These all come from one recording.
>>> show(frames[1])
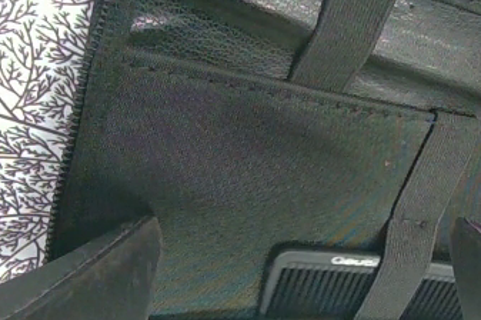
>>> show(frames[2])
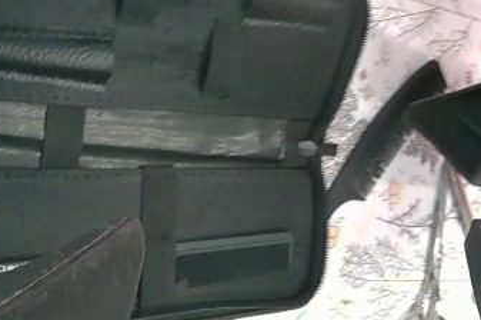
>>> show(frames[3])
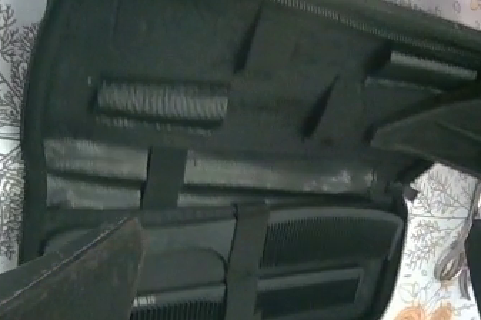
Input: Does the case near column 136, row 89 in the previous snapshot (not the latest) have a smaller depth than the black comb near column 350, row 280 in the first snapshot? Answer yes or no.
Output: No.
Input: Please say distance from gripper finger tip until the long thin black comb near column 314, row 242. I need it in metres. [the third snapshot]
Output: 0.174m.
